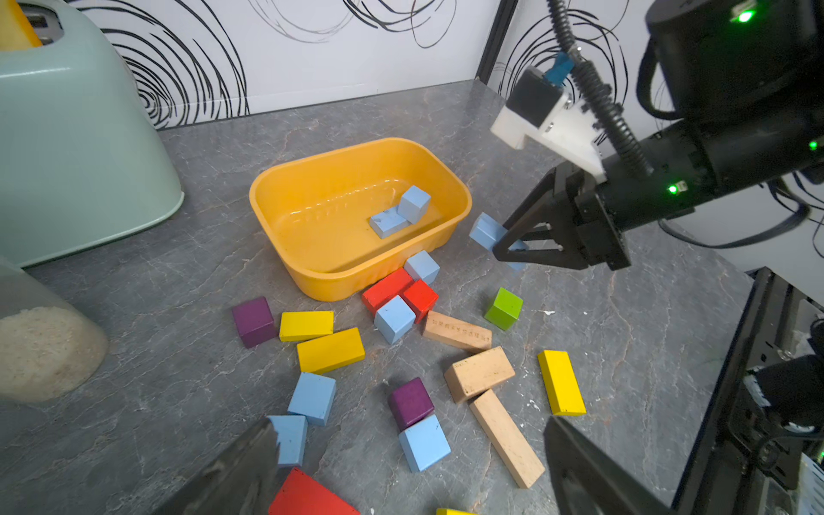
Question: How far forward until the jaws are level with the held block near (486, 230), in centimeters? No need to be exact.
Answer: Approx. 21 centimeters.

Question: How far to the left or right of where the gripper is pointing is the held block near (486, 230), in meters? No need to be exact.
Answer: Right by 0.08 meters.

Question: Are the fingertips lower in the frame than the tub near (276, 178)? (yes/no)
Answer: Yes.

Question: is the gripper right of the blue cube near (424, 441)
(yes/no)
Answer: No.

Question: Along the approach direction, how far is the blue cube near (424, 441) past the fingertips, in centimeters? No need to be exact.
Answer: Approx. 8 centimeters.

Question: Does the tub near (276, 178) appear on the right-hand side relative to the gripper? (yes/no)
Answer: No.

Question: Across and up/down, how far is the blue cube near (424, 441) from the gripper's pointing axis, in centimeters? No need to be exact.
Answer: Right by 1 centimeter, then down by 14 centimeters.

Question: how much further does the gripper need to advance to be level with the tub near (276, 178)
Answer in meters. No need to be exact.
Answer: Approx. 0.27 meters.

